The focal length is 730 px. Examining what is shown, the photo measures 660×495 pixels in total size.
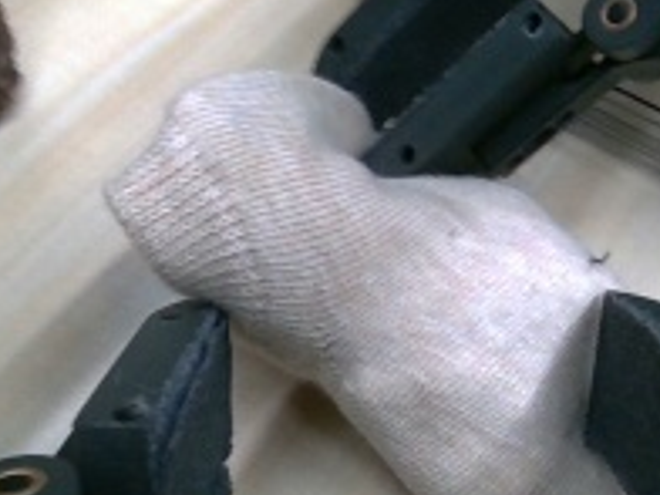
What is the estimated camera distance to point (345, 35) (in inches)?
5.04

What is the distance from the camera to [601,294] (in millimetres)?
90

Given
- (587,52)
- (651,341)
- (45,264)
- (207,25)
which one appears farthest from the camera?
(207,25)

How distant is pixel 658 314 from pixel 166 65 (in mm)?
119

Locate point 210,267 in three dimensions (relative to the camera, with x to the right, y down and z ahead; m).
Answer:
(-0.013, 0.002, 0.083)

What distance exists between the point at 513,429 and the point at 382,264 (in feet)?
0.091

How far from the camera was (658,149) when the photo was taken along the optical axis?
6.20 inches

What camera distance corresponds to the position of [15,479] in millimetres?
61

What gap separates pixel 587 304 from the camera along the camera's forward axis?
0.089 m

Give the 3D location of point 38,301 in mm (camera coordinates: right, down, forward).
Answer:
(-51, 10, 129)

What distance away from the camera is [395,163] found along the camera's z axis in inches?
4.67

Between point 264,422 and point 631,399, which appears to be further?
point 264,422

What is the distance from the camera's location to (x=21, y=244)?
0.445 feet

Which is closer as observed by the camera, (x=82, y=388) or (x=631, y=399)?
(x=631, y=399)

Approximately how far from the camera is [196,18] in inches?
6.74

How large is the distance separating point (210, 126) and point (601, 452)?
6.1 cm
